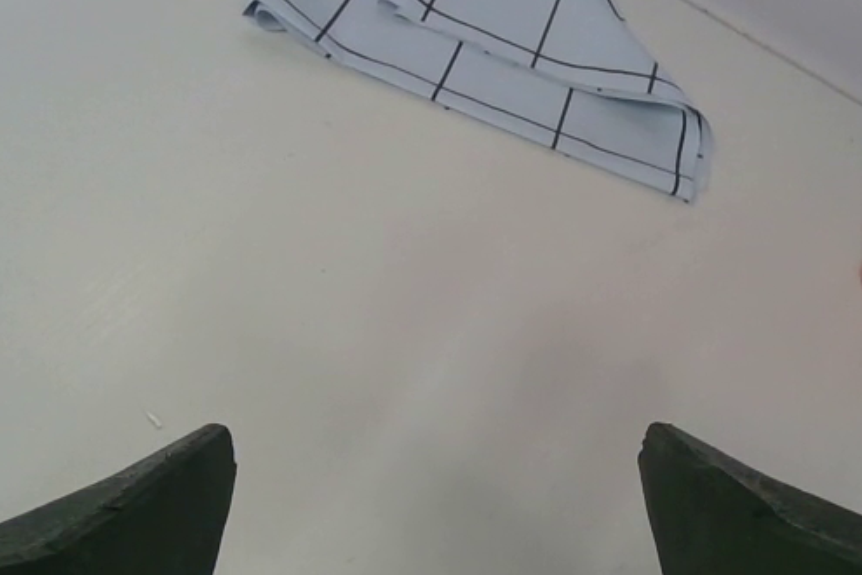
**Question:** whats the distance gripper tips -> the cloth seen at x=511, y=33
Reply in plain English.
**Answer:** approx 41.7 cm

